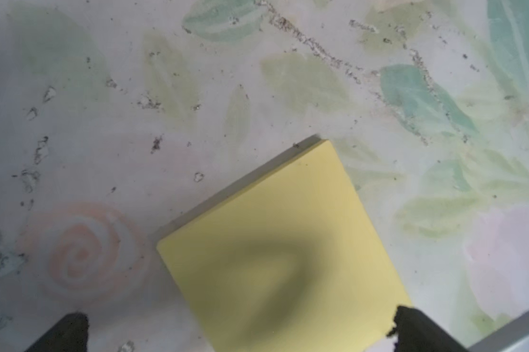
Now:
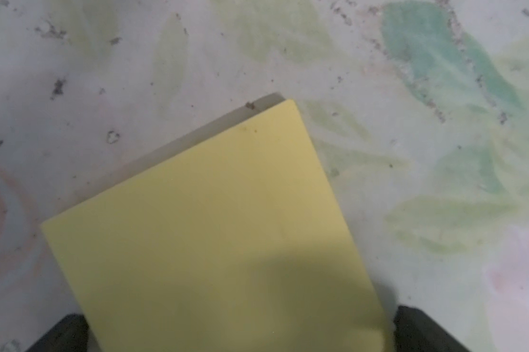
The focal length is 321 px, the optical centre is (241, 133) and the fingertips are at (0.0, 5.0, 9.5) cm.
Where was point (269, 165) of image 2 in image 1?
[316, 186]
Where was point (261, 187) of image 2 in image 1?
[312, 203]
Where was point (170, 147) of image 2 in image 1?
[242, 181]
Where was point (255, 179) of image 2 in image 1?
[307, 198]
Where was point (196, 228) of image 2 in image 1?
[269, 236]
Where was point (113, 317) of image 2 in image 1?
[211, 309]
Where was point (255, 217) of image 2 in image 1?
[309, 224]
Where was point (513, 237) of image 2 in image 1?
[480, 220]
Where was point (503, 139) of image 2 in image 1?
[467, 153]
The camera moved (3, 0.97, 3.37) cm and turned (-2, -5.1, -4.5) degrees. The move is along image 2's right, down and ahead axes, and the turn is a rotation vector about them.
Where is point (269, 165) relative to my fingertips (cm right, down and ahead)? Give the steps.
Match in image 1: (316, 186)
Lens distortion: small
With the camera's turn undone = (316, 186) rotated by (2, 5.1, 4.5) degrees = (342, 183)
Disparity in x = 342 - 269 = 73 px
Pixels from centre = 342 - 241 = 101 px
Depth = (focal length * move right - pixels from centre * move ahead) / disparity = (321 * 3 - 101 * 3.37) / 73 = (963 - 340.37) / 73 = 622.63 / 73 = 8.5 cm
Right of the camera = (x - centre x) * depth / focal length = (269 - 241) * 8.5 / 321 = 0.7 cm
Down from the camera = (y - centre y) * depth / focal length = (165 - 133) * 8.5 / 321 = 0.8 cm
From the fingertips = (right, down, depth) - fingertips = (0.7, 0.8, 8.5) - (0.0, 5.0, 9.5) = (0.7, -4.2, -1.0) cm
Between the fingers? no
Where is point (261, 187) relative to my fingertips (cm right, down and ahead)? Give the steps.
Match in image 1: (312, 203)
Lens distortion: small
With the camera's turn undone = (312, 203) rotated by (2, 5.1, 4.5) degrees = (337, 199)
Disparity in x = 337 - 261 = 76 px
Pixels from centre = 337 - 241 = 96 px
Depth = (focal length * move right - pixels from centre * move ahead) / disparity = (321 * 3 - 96 * 3.37) / 76 = (963 - 323.52) / 76 = 639.48 / 76 = 8.4 cm
Right of the camera = (x - centre x) * depth / focal length = (261 - 241) * 8.4 / 321 = 0.5 cm
Down from the camera = (y - centre y) * depth / focal length = (187 - 133) * 8.4 / 321 = 1.4 cm
From the fingertips = (right, down, depth) - fingertips = (0.5, 1.4, 8.4) - (0.0, 5.0, 9.5) = (0.5, -3.6, -1.1) cm
Between the fingers? no
